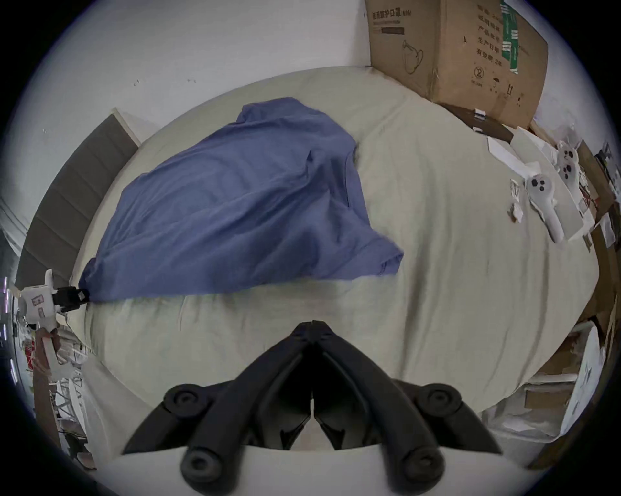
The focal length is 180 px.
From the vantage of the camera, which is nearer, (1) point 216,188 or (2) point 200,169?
(1) point 216,188

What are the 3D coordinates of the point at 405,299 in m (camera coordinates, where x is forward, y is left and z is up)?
(0.140, -0.081, -0.044)

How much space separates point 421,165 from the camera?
0.205 m

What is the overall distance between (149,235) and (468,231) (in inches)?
18.21

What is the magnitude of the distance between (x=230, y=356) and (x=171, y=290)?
10.3cm

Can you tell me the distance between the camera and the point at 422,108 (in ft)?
0.960

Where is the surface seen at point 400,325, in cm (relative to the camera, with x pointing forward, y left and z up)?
(13.1, -7.4, -6.3)

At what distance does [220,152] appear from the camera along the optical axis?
0.299 meters

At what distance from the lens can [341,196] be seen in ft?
0.639

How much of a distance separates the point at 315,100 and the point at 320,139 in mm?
204

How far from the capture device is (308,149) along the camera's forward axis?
0.810 feet

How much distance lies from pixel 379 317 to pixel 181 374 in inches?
8.34

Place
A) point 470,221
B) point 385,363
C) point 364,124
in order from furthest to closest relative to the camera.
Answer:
point 364,124, point 470,221, point 385,363

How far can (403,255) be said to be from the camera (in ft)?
0.510

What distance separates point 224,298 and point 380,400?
6.50 inches

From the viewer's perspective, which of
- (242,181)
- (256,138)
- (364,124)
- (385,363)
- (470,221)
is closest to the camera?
(385,363)

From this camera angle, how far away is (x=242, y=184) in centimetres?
23.6

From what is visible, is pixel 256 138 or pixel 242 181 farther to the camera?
pixel 256 138

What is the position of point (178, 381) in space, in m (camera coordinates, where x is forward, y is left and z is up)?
(0.131, 0.145, -0.147)

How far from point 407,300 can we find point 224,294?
171mm

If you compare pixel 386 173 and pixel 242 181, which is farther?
pixel 242 181

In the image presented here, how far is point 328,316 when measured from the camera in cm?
14.6

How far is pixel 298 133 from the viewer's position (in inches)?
10.95
